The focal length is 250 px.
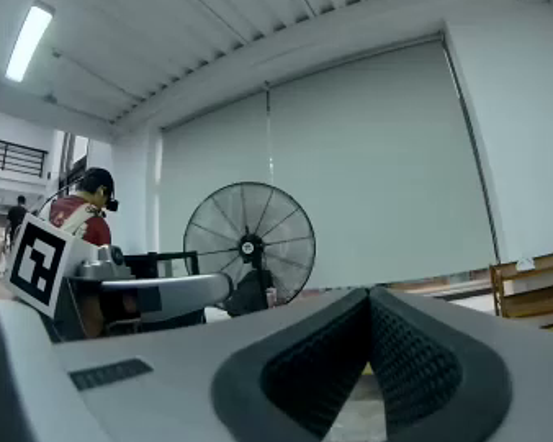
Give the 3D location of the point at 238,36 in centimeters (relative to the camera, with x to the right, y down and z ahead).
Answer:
(-48.8, -167.8, 206.2)

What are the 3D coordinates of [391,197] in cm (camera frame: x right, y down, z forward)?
(84.1, -16.0, 170.3)

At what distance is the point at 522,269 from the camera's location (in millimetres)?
896

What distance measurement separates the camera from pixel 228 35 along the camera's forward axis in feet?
6.72

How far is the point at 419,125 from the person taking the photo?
1553 millimetres

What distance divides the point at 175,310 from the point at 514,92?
201.1cm

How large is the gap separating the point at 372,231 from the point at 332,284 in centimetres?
54.5

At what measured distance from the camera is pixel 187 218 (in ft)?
9.61

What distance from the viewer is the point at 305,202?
6.931 ft

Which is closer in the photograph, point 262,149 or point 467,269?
point 467,269

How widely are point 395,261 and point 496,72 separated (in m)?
1.61

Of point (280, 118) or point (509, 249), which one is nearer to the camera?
point (509, 249)

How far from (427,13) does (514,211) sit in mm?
1702

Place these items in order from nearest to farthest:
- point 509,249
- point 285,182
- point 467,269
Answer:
1. point 509,249
2. point 467,269
3. point 285,182

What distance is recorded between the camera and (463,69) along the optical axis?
117.8 cm

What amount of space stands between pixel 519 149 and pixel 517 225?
1.677ft

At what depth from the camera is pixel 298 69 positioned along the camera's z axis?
6.983 ft

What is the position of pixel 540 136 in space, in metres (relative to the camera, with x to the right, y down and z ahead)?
(1.646, -0.488, 0.915)

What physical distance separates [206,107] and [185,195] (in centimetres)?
101.6

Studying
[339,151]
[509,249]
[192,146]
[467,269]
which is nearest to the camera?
[509,249]

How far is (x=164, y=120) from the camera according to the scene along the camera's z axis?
121.96 inches

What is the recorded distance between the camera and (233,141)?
8.410 feet
